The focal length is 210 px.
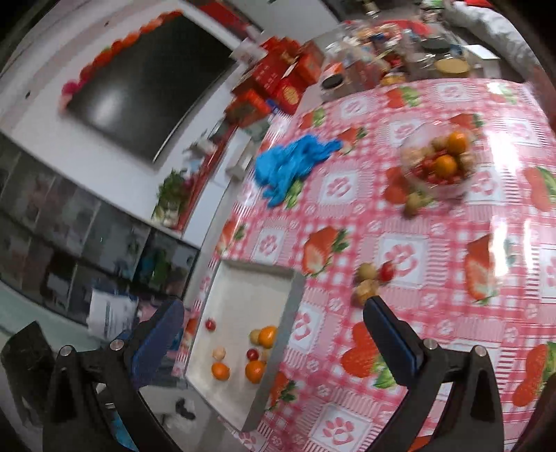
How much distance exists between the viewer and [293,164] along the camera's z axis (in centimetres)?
42.7

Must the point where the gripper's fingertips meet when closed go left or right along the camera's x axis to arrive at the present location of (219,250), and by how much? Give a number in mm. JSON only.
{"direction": "left", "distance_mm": 122}

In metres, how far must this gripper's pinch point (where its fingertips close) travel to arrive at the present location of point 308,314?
0.195

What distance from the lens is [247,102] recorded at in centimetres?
153.7

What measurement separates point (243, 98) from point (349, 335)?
185.6 cm

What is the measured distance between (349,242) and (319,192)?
128 mm

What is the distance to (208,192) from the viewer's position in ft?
5.562

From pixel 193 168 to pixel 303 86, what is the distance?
4.780 feet

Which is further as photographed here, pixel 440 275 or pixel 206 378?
pixel 206 378

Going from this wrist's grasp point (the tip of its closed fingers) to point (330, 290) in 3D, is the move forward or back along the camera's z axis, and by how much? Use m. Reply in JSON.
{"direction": "forward", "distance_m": 0.164}

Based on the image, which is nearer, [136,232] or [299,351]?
[299,351]

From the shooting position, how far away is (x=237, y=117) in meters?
1.739

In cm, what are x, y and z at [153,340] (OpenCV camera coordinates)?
(-5.0, 4.3, 7.2)

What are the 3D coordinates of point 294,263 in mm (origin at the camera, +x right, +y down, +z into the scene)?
(37, 43, 360)

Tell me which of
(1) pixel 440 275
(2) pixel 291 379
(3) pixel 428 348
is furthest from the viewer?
(2) pixel 291 379

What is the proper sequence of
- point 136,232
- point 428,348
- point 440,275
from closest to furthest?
point 428,348 < point 440,275 < point 136,232

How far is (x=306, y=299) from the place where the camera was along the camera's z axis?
31.4 cm

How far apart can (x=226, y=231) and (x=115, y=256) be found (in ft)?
4.245

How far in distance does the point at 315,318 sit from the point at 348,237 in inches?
5.10

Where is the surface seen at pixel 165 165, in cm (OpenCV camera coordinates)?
(-96.3, -65.1, 167.0)

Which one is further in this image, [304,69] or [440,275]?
[304,69]

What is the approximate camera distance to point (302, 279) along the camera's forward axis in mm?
321

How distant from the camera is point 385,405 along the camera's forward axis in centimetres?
16.7

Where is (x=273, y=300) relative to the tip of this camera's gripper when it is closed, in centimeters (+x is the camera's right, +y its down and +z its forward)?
(0.1, 6.9, 22.0)

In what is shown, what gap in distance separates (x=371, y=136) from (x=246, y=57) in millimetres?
2184

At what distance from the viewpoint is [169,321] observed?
0.090 meters

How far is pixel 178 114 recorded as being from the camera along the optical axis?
62.83 inches
